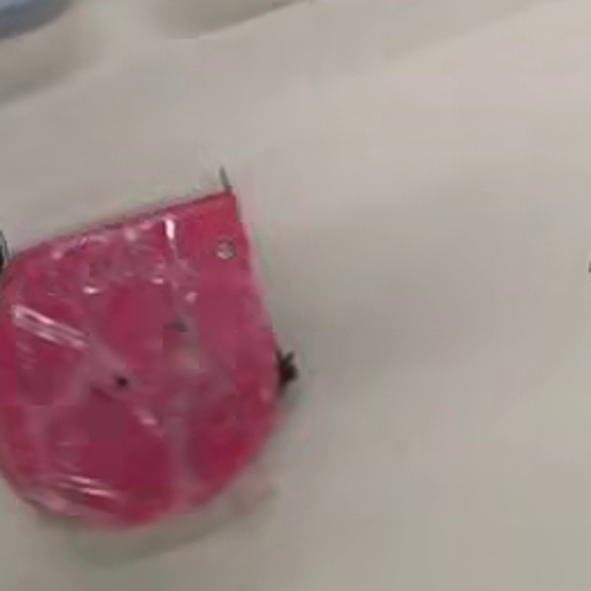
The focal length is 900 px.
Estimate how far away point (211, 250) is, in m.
0.172
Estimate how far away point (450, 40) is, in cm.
19.7
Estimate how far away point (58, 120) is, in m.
0.190
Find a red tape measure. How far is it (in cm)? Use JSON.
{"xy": [124, 369], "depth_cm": 16.6}
